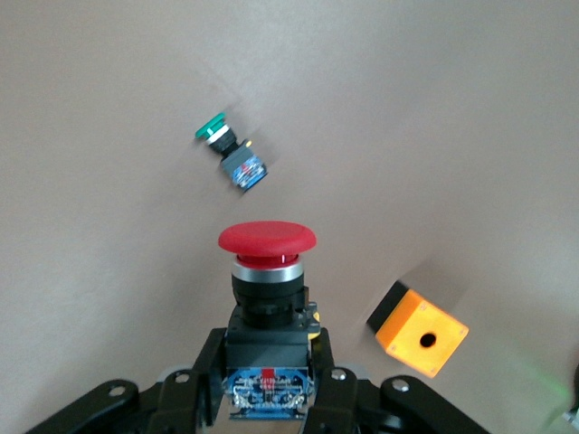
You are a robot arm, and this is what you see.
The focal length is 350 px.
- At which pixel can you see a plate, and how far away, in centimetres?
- This image doesn't seem to have a plate in it.
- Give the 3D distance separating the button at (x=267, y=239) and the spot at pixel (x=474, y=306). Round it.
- Estimated: 45 cm.
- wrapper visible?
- nope
